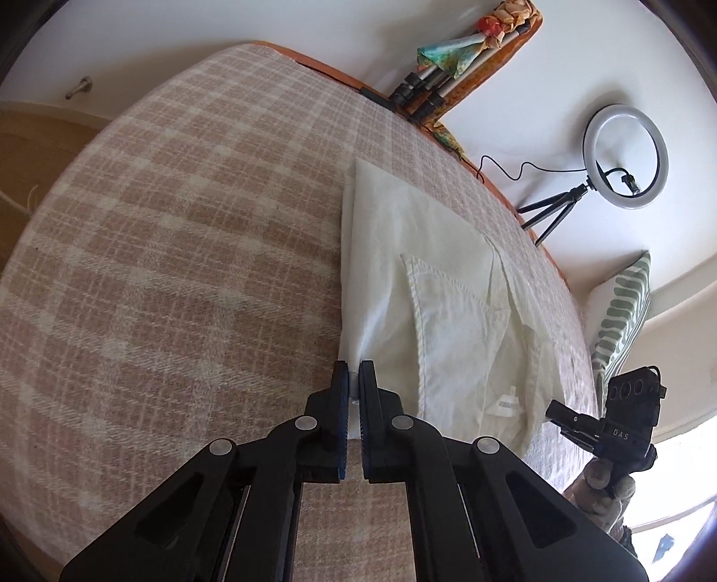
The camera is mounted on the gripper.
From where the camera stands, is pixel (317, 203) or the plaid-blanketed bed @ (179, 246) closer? The plaid-blanketed bed @ (179, 246).
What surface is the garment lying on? It is lying on a bed covered with pinkish-brown and white plaid fabric.
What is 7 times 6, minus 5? 37
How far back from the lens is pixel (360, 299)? 5.3 inches.
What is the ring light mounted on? a small black tripod
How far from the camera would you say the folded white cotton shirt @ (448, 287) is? 6.3 inches.
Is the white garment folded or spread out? The white garment is folded.
